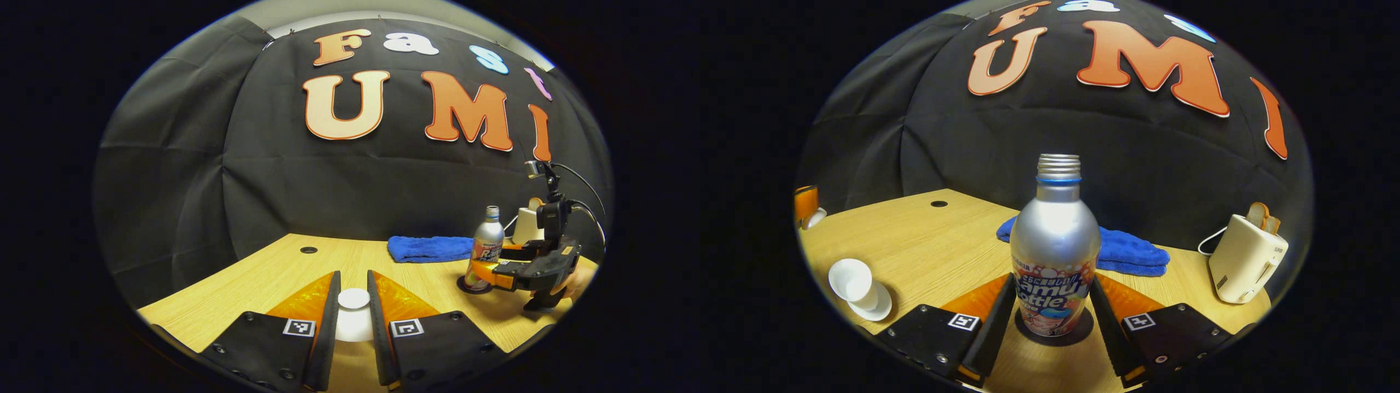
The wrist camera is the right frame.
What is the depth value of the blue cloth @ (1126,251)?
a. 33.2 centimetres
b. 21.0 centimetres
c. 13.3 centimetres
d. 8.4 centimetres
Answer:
a
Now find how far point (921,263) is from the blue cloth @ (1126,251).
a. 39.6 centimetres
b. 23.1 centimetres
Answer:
a
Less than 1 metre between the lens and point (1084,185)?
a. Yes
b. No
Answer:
a
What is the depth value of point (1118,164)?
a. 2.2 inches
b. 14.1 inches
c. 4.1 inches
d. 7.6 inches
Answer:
b
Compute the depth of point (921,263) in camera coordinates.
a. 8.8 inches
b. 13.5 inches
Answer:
a
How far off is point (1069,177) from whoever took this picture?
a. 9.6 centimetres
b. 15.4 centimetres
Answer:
a
